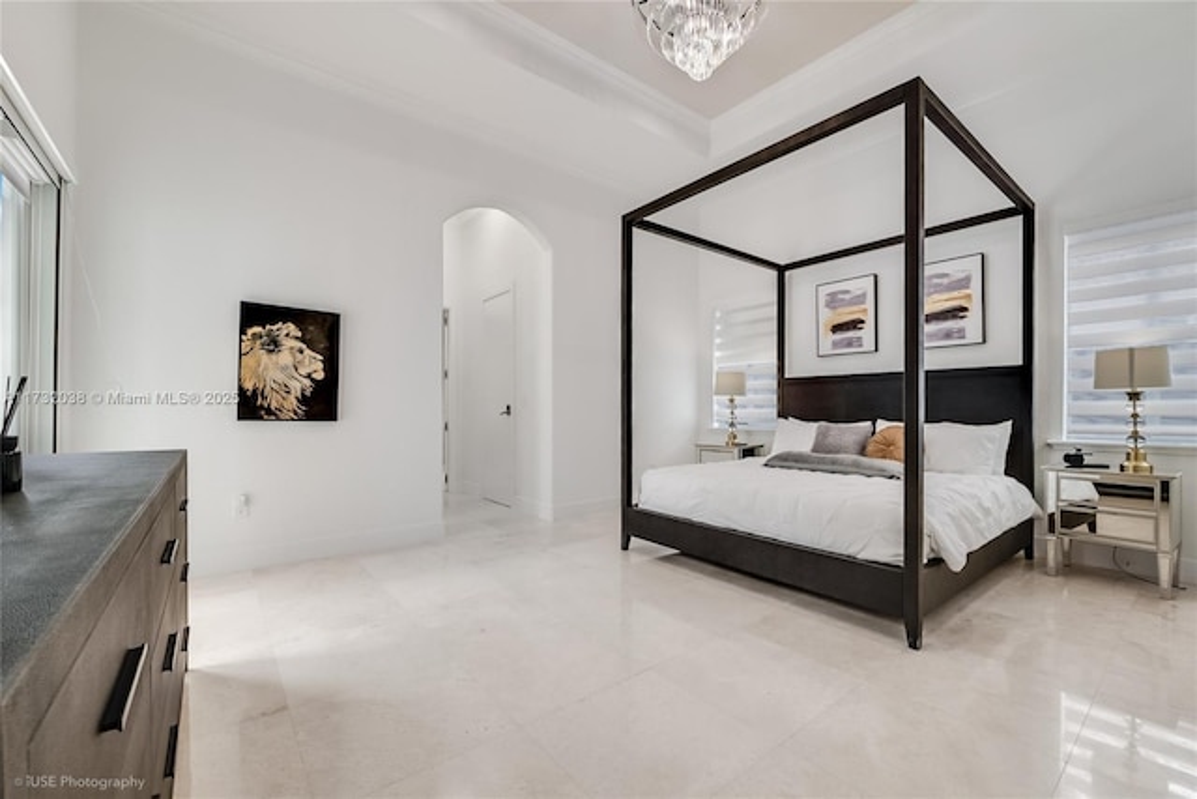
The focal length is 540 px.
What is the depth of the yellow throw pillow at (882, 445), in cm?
372.9
